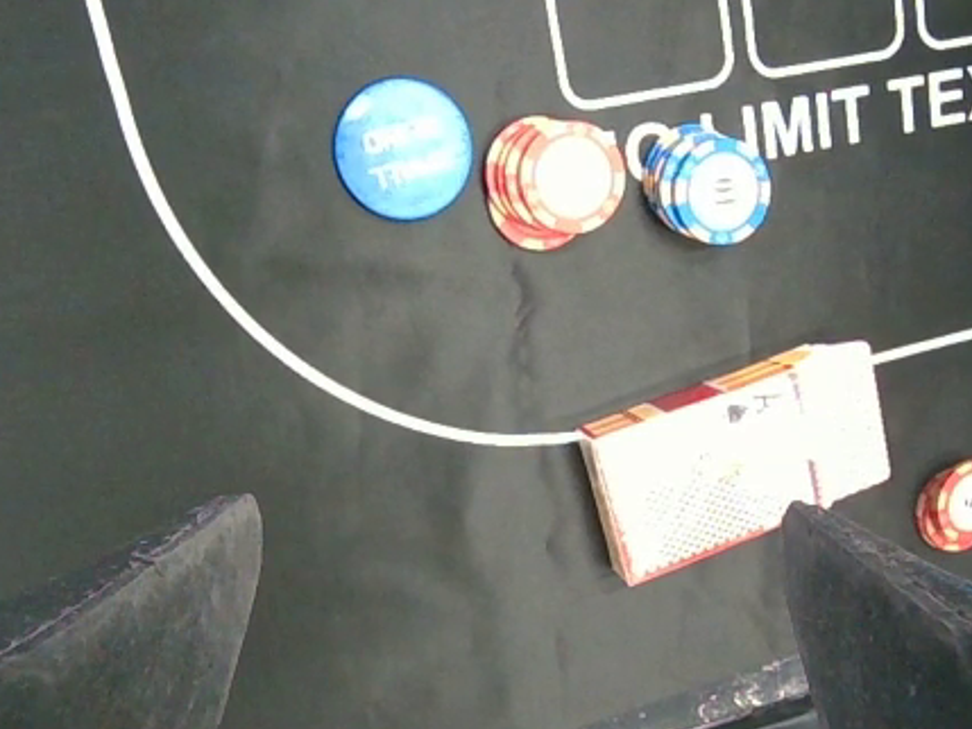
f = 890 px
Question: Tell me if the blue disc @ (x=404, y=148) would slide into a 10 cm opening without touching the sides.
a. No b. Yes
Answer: b

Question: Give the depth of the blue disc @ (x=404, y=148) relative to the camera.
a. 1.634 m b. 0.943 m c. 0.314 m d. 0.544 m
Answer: c

